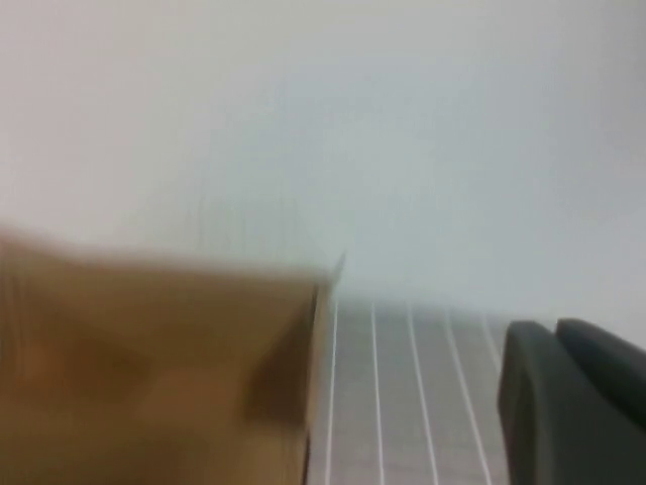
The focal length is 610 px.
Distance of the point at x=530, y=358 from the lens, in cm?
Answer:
Approximately 10.1 centimetres.
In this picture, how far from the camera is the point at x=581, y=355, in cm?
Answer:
Approximately 10.2 centimetres.
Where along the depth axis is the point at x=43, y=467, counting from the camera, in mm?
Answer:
Approximately 458 millimetres.
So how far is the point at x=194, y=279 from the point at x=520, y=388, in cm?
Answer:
Approximately 52.9 centimetres.
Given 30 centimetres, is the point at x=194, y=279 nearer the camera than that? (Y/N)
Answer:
N.
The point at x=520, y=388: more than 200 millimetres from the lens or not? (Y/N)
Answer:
N.
